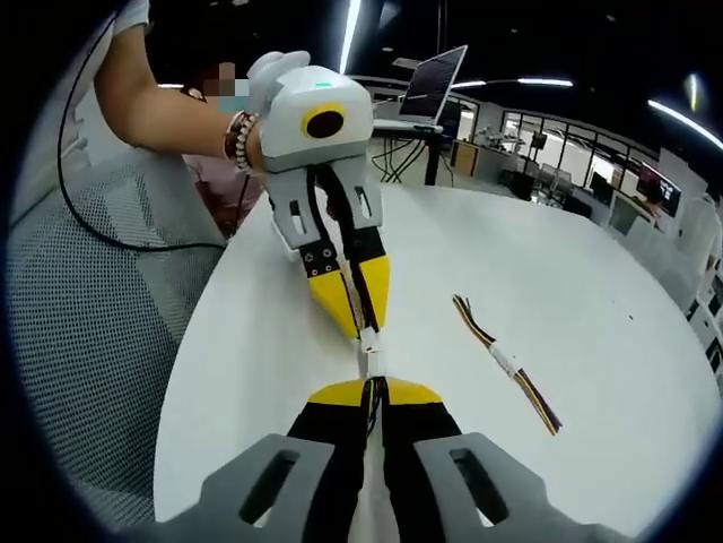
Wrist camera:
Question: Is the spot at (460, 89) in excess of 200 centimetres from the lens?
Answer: Yes.

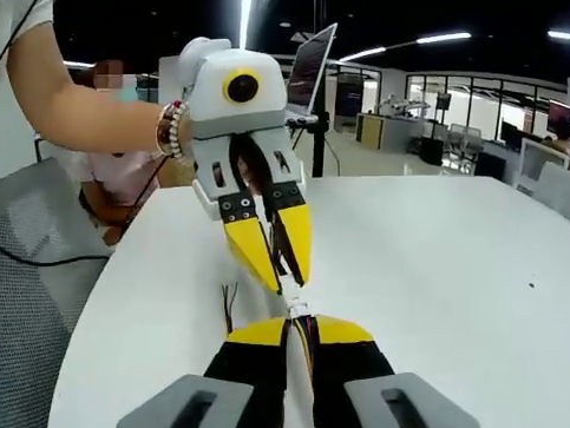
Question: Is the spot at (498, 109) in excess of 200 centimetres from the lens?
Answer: Yes.

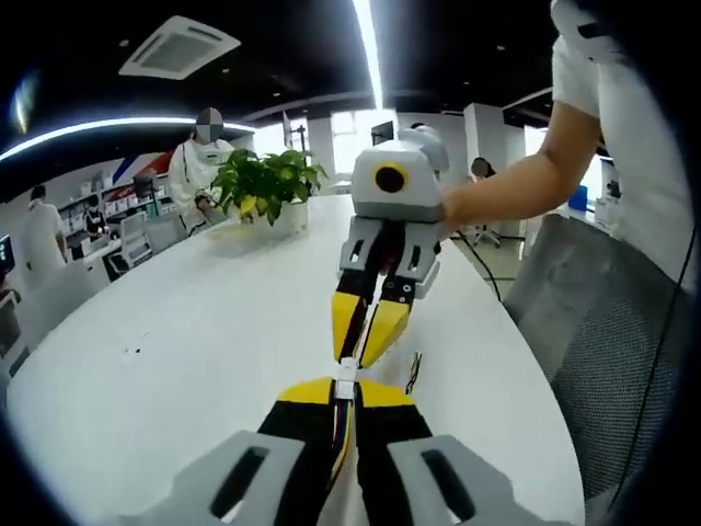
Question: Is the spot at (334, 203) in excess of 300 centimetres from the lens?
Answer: No.

